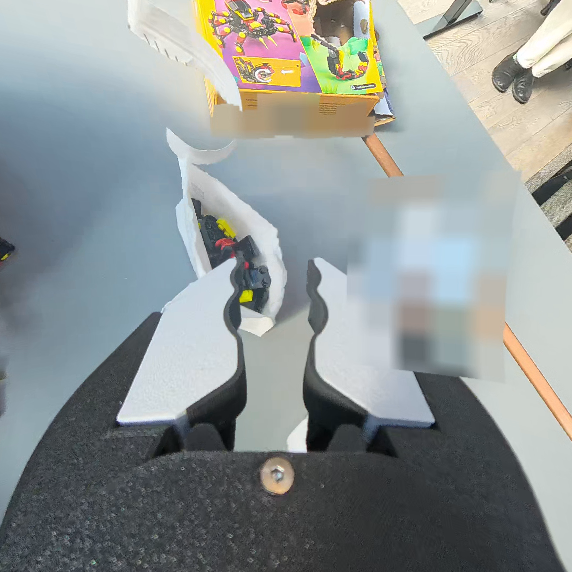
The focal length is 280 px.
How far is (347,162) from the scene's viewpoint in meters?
0.298

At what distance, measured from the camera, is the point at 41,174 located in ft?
0.695

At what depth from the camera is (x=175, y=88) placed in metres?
0.256

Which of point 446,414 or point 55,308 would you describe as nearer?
point 446,414

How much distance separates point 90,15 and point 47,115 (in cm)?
11.0

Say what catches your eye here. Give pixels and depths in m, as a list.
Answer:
- yellow lego box (289, 36): 0.245 m
- torn paper strip (175, 36): 0.133 m
- torn white paper bag (234, 222): 0.181 m

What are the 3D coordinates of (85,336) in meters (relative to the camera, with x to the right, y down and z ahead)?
(-0.151, 0.038, 0.202)

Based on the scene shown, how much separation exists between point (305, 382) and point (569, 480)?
41.3cm

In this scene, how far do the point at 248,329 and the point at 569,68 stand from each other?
2633 millimetres

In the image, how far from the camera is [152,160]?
239 mm

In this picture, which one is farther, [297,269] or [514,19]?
[514,19]

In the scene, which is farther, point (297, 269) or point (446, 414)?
point (297, 269)

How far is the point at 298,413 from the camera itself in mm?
238

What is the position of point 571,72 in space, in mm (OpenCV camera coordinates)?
(1754, -1311, 1756)

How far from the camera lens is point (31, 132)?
21.5 cm

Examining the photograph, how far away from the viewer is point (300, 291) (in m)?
0.257

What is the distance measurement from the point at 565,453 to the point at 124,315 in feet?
1.540

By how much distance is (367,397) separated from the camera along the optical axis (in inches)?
2.67
